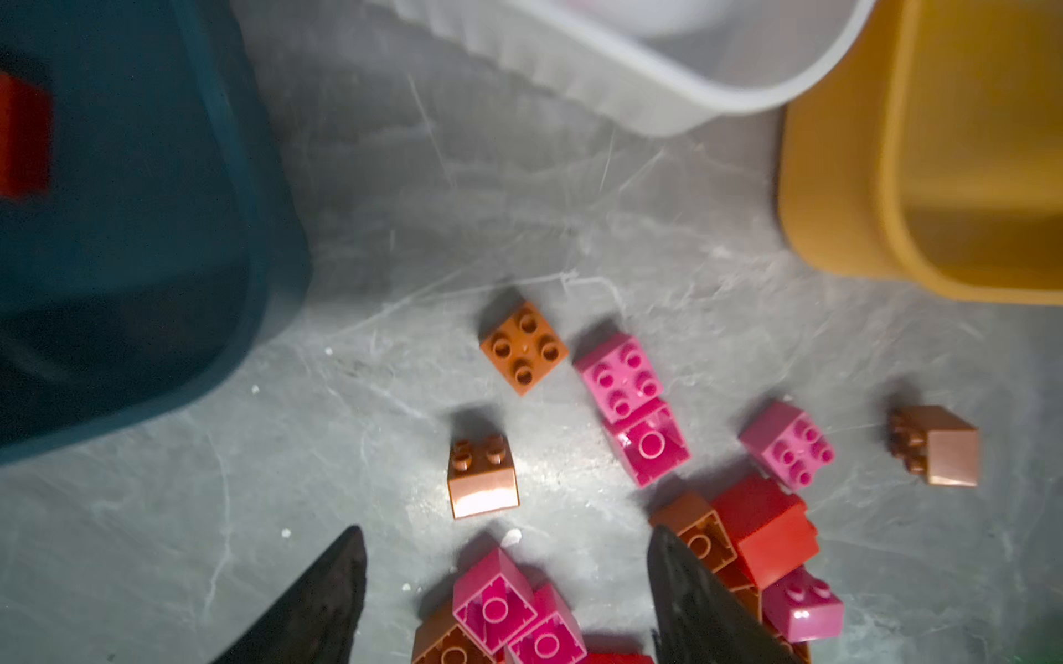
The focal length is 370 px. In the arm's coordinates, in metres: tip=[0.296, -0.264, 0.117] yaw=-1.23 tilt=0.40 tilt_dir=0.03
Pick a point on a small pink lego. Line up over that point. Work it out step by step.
Small pink lego: pixel (780, 439)
Spot straight below the gripper: (491, 415)
Error right in the picture ≈ 0.157 m
Error up in the picture ≈ -0.014 m
Picture right, in the arm's axes = (cos(yaw), sin(yaw)) = (cos(-1.23), sin(-1.23)) = (0.334, -0.942)
Picture up, in the arm's axes = (-sin(yaw), cos(yaw)) = (0.942, 0.334)
Move = error right × picture right + error up × picture up = 0.157 × (0.334, -0.942) + (-0.014) × (0.942, 0.334) = (0.039, -0.153) m
New position = tip + move = (0.296, -0.264) + (0.039, -0.153) = (0.335, -0.417) m
Distance to move = √(0.039² + (-0.153)²) = 0.158 m
Already lined up (within 0.02 m)? 0.158 ≥ 0.02, so no
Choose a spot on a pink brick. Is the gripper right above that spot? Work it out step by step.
Pink brick: pixel (496, 614)
Spot straight below the gripper: (491, 415)
Error right in the picture ≈ 0.001 m
Error up in the picture ≈ -0.094 m
Picture right, in the arm's axes = (cos(yaw), sin(yaw)) = (cos(-1.23), sin(-1.23)) = (0.334, -0.942)
Picture up, in the arm's axes = (-sin(yaw), cos(yaw)) = (0.942, 0.334)
Move = error right × picture right + error up × picture up = 0.001 × (0.334, -0.942) + (-0.094) × (0.942, 0.334) = (-0.088, -0.032) m
New position = tip + move = (0.296, -0.264) + (-0.088, -0.032) = (0.208, -0.296) m
Distance to move = √((-0.088)² + (-0.032)²) = 0.094 m
Lined up (within 0.02 m)? 0.094 ≥ 0.02, so no
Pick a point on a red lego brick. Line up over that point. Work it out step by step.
Red lego brick: pixel (773, 533)
Spot straight below the gripper: (491, 415)
Error right in the picture ≈ 0.146 m
Error up in the picture ≈ -0.058 m
Picture right, in the arm's axes = (cos(yaw), sin(yaw)) = (cos(-1.23), sin(-1.23)) = (0.334, -0.942)
Picture up, in the arm's axes = (-sin(yaw), cos(yaw)) = (0.942, 0.334)
Move = error right × picture right + error up × picture up = 0.146 × (0.334, -0.942) + (-0.058) × (0.942, 0.334) = (-0.006, -0.157) m
New position = tip + move = (0.296, -0.264) + (-0.006, -0.157) = (0.290, -0.421) m
Distance to move = √((-0.006)² + (-0.157)²) = 0.157 m
Already lined up (within 0.02 m)? 0.157 ≥ 0.02, so no
